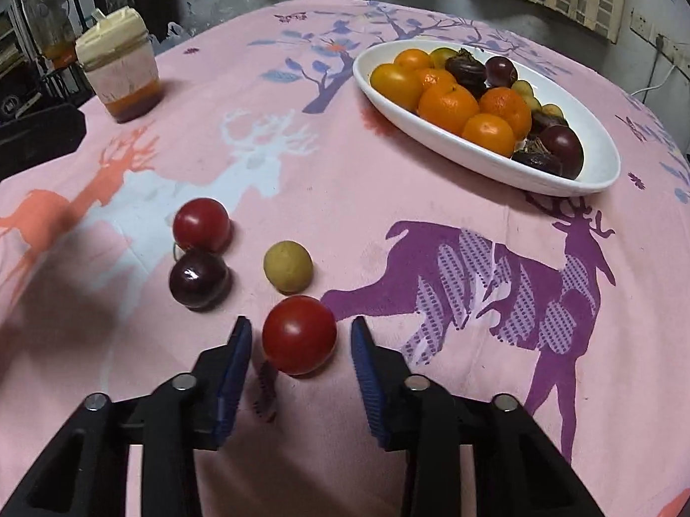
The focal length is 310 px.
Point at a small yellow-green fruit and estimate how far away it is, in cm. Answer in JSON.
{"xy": [288, 267], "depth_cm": 13.3}
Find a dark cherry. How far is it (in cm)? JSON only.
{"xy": [199, 279], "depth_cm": 12.8}
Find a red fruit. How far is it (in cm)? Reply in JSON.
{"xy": [202, 225], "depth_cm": 14.6}
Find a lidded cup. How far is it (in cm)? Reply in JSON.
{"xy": [121, 63], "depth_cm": 22.3}
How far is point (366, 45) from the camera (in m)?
0.330
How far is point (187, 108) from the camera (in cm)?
26.2
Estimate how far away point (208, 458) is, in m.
0.100
